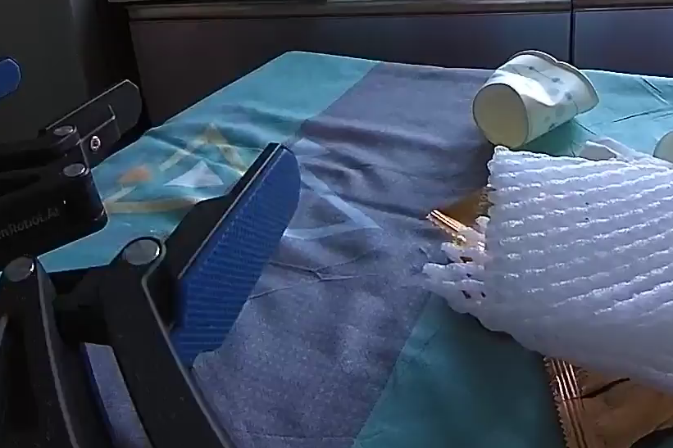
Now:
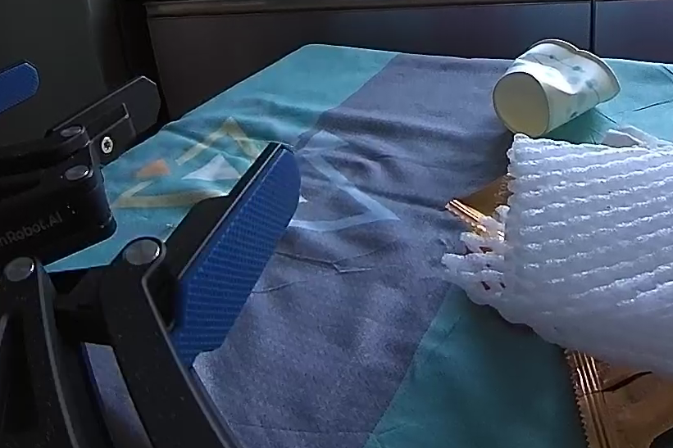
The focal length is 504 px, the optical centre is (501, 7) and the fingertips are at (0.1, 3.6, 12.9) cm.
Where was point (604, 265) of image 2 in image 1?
[582, 275]
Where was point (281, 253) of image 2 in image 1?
[264, 260]
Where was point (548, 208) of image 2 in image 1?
[528, 219]
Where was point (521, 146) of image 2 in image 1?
[501, 158]
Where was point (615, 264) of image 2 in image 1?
[592, 275]
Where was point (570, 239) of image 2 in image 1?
[549, 250]
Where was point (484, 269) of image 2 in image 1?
[465, 278]
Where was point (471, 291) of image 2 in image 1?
[452, 299]
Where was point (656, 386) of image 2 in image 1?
[634, 393]
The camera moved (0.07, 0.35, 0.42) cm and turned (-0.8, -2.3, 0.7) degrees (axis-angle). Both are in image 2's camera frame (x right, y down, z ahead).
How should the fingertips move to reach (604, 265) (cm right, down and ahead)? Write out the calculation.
In image 1: (582, 275)
Lens distortion: too large to triangulate
Estimated depth ~ 14.5 cm
Right of the camera ~ 3.3 cm
Down from the camera ~ 8.3 cm
Offset = (right, down, depth) - fingertips = (3.3, 8.3, 14.5) - (0.1, 3.6, 12.9) = (3.2, 4.7, 1.6) cm
Between the fingers? no
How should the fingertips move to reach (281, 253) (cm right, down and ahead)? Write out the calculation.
In image 1: (264, 260)
Lens distortion: too large to triangulate
Estimated depth ~ 24.0 cm
Right of the camera ~ -12.4 cm
Down from the camera ~ 13.9 cm
Offset = (right, down, depth) - fingertips = (-12.4, 13.9, 24.0) - (0.1, 3.6, 12.9) = (-12.5, 10.3, 11.1) cm
Between the fingers? no
